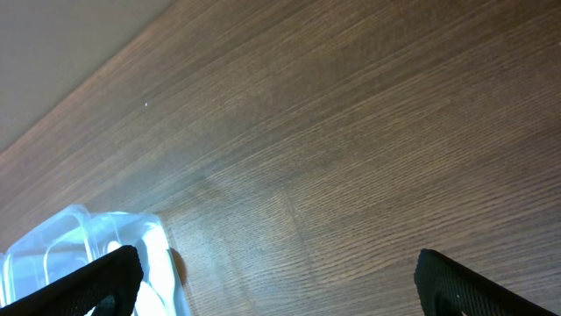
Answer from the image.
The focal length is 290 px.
### I want to know how far the spot at pixel (180, 185) is from the camera.
335 millimetres

### How far back from the lens is the spot at pixel (316, 162)?
274 millimetres

### Am I right that the spot at pixel (21, 188) is closer to the camera than the spot at pixel (413, 200), or not?
no

